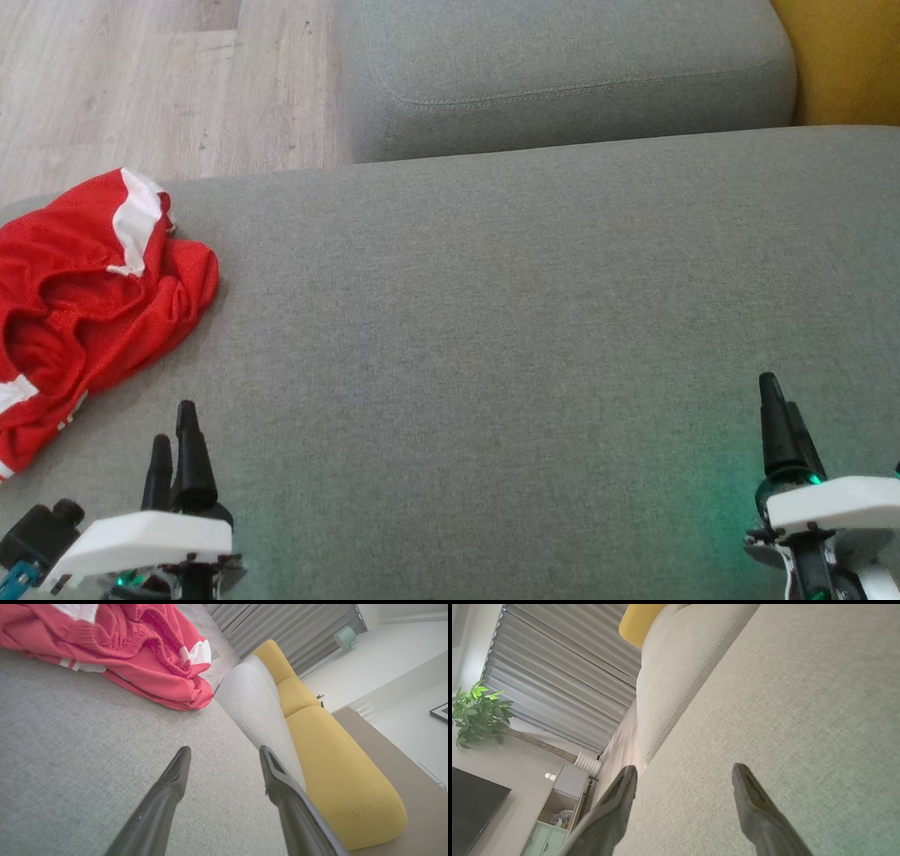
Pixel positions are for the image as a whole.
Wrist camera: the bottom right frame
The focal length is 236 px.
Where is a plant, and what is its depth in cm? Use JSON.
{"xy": [476, 715], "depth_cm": 268.4}
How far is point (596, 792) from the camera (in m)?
2.981
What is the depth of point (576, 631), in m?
3.166
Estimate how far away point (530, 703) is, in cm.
357.2
